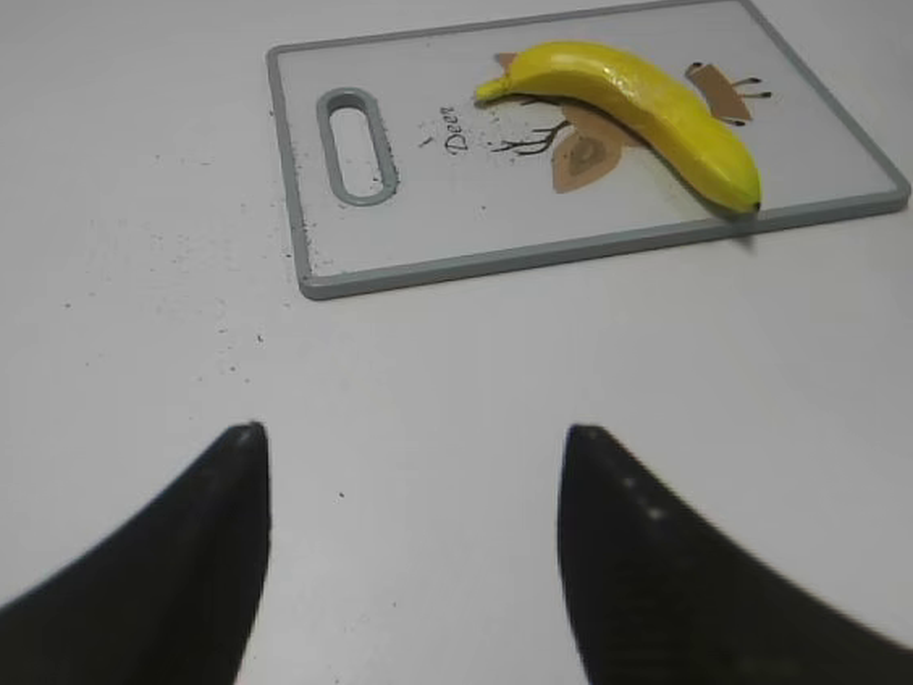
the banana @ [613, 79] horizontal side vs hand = Right
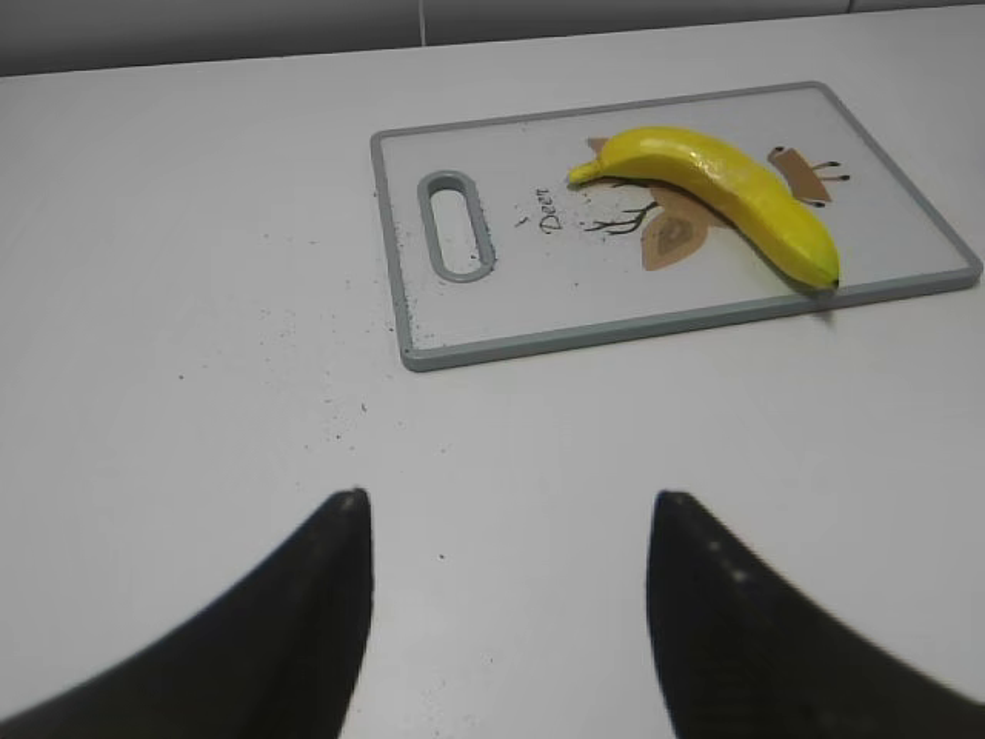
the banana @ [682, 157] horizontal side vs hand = Right
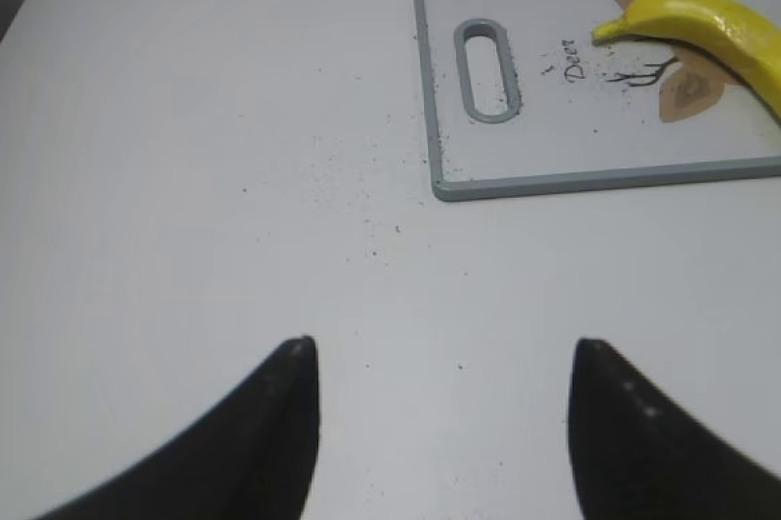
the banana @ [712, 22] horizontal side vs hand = Right
